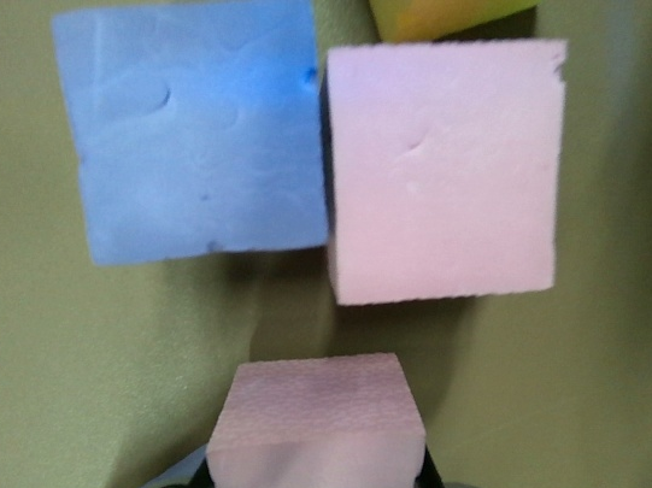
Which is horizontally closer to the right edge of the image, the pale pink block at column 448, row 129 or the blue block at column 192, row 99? the pale pink block
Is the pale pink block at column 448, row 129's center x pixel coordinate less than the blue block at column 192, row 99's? no
